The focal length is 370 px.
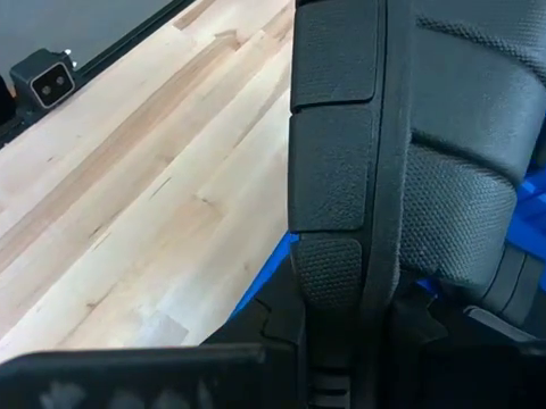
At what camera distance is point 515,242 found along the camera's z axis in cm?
49.3

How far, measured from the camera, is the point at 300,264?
3.00 inches

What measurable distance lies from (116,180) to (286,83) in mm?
258

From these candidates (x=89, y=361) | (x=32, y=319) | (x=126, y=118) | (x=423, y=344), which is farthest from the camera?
(x=126, y=118)

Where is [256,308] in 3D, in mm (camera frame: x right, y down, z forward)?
(-3, 19, 70)

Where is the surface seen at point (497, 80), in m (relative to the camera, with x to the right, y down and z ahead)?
(0.047, -0.026, 0.073)

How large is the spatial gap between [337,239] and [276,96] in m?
0.465

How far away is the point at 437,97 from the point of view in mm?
74

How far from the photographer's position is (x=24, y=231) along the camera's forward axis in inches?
15.26

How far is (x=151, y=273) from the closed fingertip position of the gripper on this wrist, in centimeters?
32.8

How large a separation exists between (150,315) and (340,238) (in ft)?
1.156

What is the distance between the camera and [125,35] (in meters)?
0.491

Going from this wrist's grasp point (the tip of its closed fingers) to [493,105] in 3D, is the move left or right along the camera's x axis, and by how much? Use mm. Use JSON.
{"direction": "right", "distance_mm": 25}

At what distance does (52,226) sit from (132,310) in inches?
4.65

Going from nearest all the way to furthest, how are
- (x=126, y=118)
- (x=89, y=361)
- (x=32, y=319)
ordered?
(x=89, y=361), (x=32, y=319), (x=126, y=118)

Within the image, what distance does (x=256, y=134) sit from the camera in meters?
0.483

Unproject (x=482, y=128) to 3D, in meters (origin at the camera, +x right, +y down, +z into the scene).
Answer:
(0.044, -0.016, 0.073)

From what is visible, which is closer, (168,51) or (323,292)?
(323,292)

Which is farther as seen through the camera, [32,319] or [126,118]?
[126,118]

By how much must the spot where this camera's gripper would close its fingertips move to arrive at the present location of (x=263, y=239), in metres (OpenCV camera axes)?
(-0.031, 0.022, 0.327)

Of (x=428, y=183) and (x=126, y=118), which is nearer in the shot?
(x=428, y=183)

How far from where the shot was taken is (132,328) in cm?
37.5

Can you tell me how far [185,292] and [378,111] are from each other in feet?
1.183

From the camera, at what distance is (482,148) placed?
0.073m

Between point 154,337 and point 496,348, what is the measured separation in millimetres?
382

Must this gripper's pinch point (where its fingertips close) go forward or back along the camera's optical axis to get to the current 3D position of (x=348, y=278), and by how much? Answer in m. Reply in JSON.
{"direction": "back", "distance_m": 0.034}

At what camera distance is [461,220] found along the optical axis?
7.4cm
